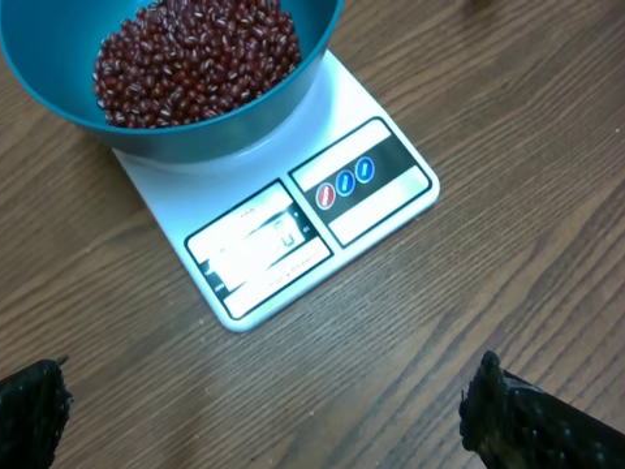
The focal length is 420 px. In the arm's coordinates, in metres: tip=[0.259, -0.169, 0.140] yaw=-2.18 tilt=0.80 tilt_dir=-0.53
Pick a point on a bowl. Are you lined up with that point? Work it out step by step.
Bowl: pixel (54, 31)
Where the gripper would land if it went straight down: (291, 387)
Error right in the picture ≈ -0.128 m
Error up in the picture ≈ 0.183 m
Picture right, in the arm's axes = (cos(yaw), sin(yaw)) = (cos(-2.18), sin(-2.18)) = (-0.572, -0.820)
Picture up, in the arm's axes = (-sin(yaw), cos(yaw)) = (0.820, -0.572)
Move = error right * picture right + error up * picture up = -0.128 * (-0.572, -0.820) + 0.183 * (0.820, -0.572) = (0.223, 0.000) m
Target = tip + move = (0.259, -0.169) + (0.223, 0.000) = (0.482, -0.169) m
Length of the move = sqrt(0.223^2 + 0.000^2) = 0.223 m
Lined up (within 0.02 m)? 0.223 >= 0.02, so no
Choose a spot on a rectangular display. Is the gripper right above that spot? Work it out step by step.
Rectangular display: pixel (259, 246)
Where the gripper would land if it went straight down: (291, 387)
Error right in the picture ≈ -0.017 m
Error up in the picture ≈ 0.076 m
Picture right, in the arm's axes = (cos(yaw), sin(yaw)) = (cos(-2.18), sin(-2.18)) = (-0.572, -0.820)
Picture up, in the arm's axes = (-sin(yaw), cos(yaw)) = (0.820, -0.572)
Move = error right * picture right + error up * picture up = -0.017 * (-0.572, -0.820) + 0.076 * (0.820, -0.572) = (0.072, -0.030) m
Target = tip + move = (0.259, -0.169) + (0.072, -0.030) = (0.331, -0.199) m
Length of the move = sqrt(0.072^2 + (-0.030)^2) = 0.078 m
Lined up (within 0.02 m)? 0.078 >= 0.02, so no
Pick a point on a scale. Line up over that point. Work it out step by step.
Scale: pixel (270, 213)
Where the gripper would land if it went straight down: (291, 387)
Error right in the picture ≈ -0.012 m
Error up in the picture ≈ 0.095 m
Picture right, in the arm's axes = (cos(yaw), sin(yaw)) = (cos(-2.18), sin(-2.18)) = (-0.572, -0.820)
Picture up, in the arm's axes = (-sin(yaw), cos(yaw)) = (0.820, -0.572)
Move = error right * picture right + error up * picture up = -0.012 * (-0.572, -0.820) + 0.095 * (0.820, -0.572) = (0.085, -0.044) m
Target = tip + move = (0.259, -0.169) + (0.085, -0.044) = (0.344, -0.213) m
Length of the move = sqrt(0.085^2 + (-0.044)^2) = 0.096 m
Lined up before moving (within 0.02 m)? 0.096 >= 0.02, so no
